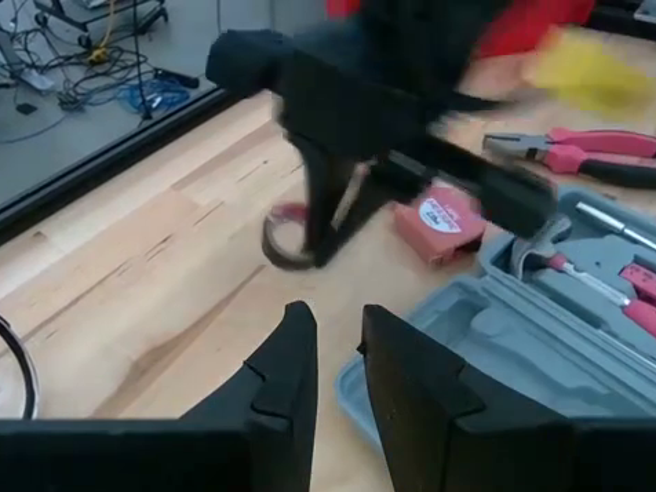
Hit the tool case at (x=534, y=330) sideways toward the farthest side edge of the frame. Which way is that, right or left?
Answer:
Left.
Which way does the pliers at (x=558, y=149) travel if it's shoved inward, toward the photo's middle, left or right?
Answer:
Left.
If a hand at the photo's centre retreats from the pliers at (x=558, y=149), does it go left or right?
Answer:
Left.
Would the tool case at (x=534, y=330) sit on the left once the photo is rotated through 180 degrees?
Answer:
Yes.
